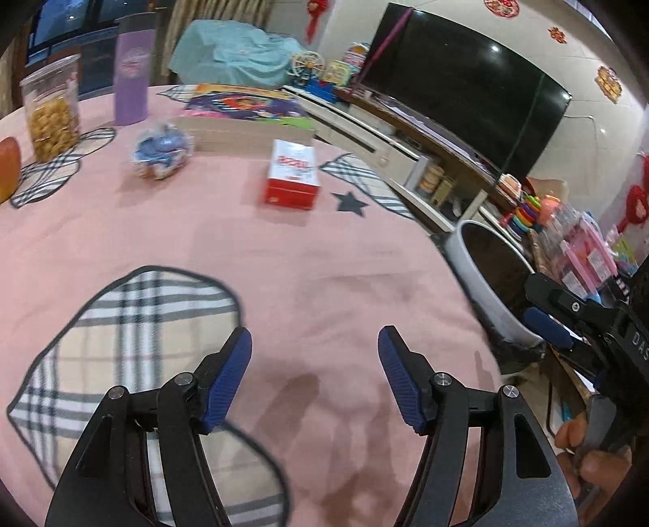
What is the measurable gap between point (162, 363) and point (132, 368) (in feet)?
0.063

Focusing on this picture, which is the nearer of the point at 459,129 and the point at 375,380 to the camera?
the point at 375,380

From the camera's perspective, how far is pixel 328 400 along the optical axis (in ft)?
0.422

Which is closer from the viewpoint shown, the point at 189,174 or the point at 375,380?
the point at 375,380

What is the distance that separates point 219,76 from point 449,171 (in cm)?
153.8

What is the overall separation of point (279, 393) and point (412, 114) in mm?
1519

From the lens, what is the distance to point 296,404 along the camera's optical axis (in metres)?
0.122

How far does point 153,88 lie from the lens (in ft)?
1.250

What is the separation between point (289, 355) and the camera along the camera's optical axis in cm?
14.0

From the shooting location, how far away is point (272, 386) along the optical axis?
0.125 m

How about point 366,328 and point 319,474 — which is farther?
point 366,328

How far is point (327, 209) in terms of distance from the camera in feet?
0.807

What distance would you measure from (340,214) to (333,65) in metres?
1.709

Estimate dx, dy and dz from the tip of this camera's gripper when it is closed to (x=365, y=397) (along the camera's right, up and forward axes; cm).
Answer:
(3.2, -4.4, 0.5)

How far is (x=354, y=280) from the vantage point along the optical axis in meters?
0.195

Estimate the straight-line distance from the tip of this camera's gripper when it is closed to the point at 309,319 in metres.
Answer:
0.030

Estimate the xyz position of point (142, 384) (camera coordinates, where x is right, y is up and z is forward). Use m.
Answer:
(-0.091, -0.063, 0.100)

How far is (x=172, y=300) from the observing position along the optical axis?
136 mm

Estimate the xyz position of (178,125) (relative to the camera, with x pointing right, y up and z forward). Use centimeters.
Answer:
(-15.5, 16.2, 22.3)

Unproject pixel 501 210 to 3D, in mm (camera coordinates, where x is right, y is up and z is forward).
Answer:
(942, 284, 964)

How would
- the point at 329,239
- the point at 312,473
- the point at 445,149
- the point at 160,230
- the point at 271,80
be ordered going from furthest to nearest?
the point at 271,80
the point at 445,149
the point at 329,239
the point at 160,230
the point at 312,473

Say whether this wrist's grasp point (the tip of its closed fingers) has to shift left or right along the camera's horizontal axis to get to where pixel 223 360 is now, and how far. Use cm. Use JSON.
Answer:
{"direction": "left", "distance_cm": 3.3}

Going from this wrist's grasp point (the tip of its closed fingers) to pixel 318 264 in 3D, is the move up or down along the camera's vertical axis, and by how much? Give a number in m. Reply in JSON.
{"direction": "up", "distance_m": 0.037}

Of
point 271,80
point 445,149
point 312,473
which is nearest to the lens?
point 312,473

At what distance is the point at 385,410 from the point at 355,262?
120 mm

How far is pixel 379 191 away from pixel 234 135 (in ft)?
0.632

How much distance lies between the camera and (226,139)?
25.5cm
